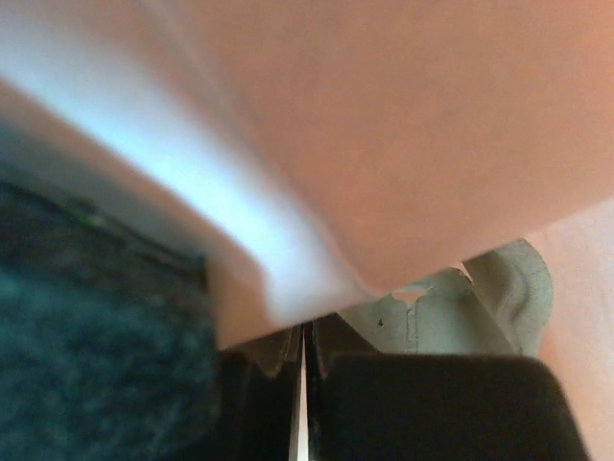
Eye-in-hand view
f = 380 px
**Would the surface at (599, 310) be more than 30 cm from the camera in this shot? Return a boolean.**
false

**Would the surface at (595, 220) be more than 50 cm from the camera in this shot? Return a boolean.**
false

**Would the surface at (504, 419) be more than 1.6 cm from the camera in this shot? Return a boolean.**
true

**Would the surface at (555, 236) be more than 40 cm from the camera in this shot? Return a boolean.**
false

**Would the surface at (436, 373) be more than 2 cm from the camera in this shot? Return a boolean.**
true

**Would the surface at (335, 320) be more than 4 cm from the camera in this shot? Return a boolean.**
true

